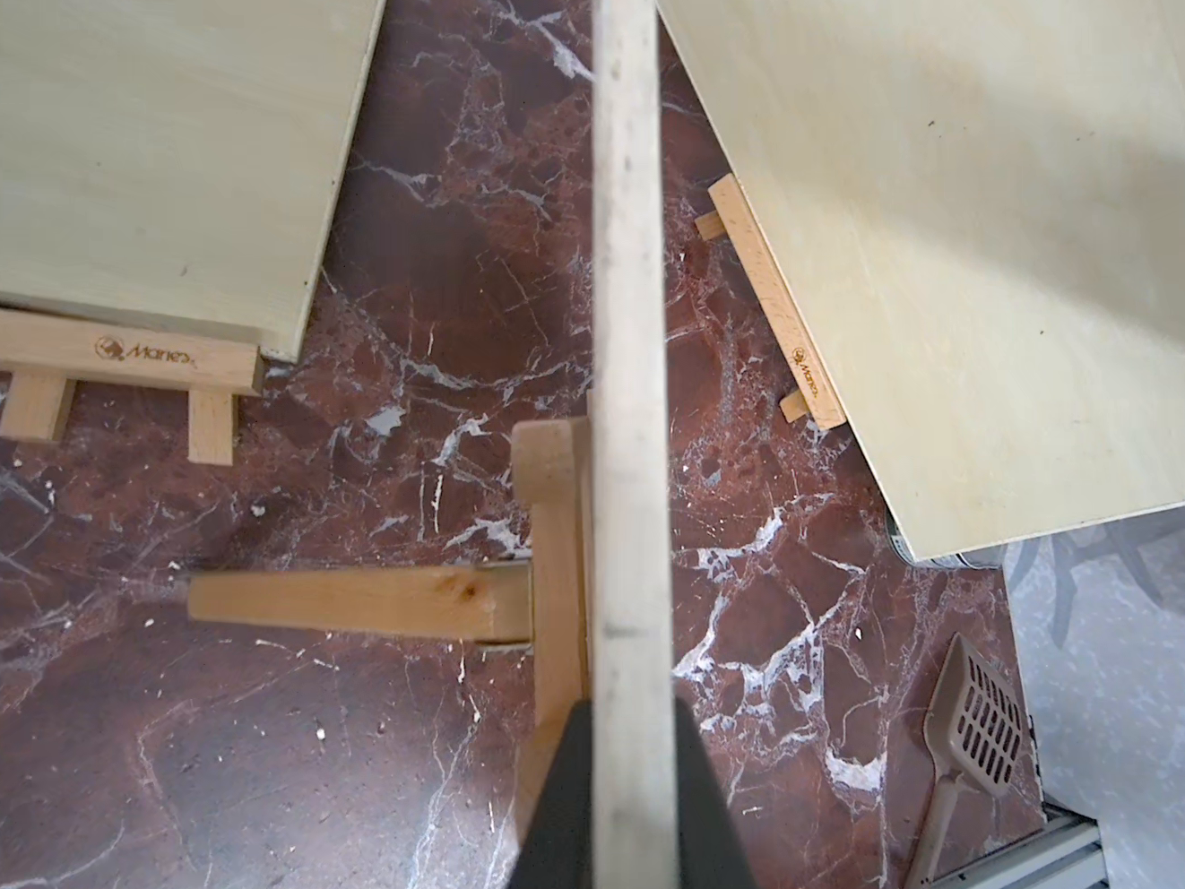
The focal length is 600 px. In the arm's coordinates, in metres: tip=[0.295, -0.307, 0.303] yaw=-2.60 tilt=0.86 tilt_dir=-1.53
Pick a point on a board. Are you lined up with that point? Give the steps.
Board: at (74, 42)
Going straight down, the gripper lands at: (380, 611)
Gap right in the image ≈ -0.167 m
Gap up in the image ≈ 0.252 m
Image right, in the arm's axes = (cos(yaw), sin(yaw)) = (cos(-2.60), sin(-2.60)) = (-0.857, -0.516)
Image up, in the arm's axes = (-sin(yaw), cos(yaw)) = (0.516, -0.857)
Move = gap right × image right + gap up × image up = -0.167 × (-0.857, -0.516) + 0.252 × (0.516, -0.857) = (0.273, -0.130) m
Target = tip + move = (0.295, -0.307) + (0.273, -0.130) = (0.568, -0.437) m
Length of the move = √(0.273² + (-0.130)²) = 0.302 m
Lined up (within 0.02 m)? 0.302 ≥ 0.02, so no
